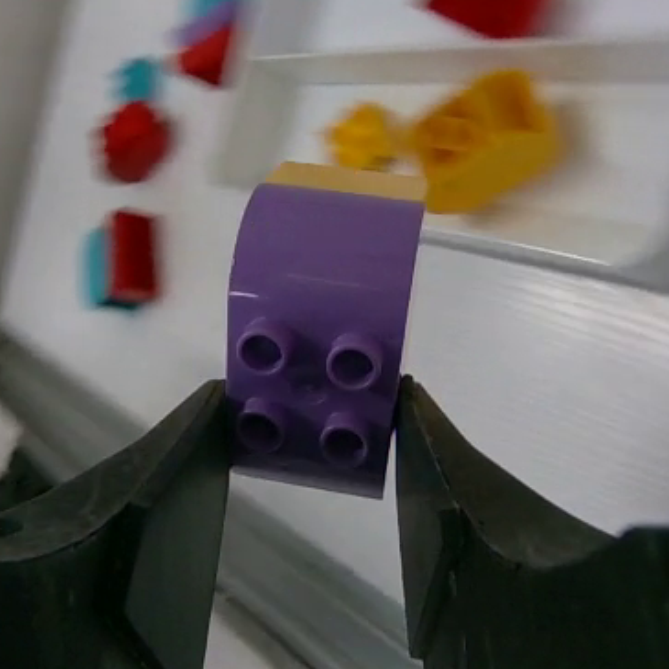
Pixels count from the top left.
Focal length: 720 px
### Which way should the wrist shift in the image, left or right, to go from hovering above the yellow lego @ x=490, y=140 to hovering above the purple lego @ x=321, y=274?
Left.

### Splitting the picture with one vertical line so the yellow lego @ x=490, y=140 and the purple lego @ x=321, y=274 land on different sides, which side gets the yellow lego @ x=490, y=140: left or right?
Right.

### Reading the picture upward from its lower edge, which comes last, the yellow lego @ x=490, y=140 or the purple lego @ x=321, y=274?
The yellow lego.

